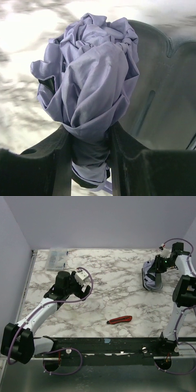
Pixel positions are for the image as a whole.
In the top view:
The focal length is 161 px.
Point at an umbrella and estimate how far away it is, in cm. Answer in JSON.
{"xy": [91, 81], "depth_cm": 9.6}
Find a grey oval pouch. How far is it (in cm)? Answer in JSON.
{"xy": [173, 94], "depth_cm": 18.9}
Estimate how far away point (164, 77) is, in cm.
19.1
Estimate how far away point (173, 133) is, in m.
0.201
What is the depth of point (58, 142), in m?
0.088
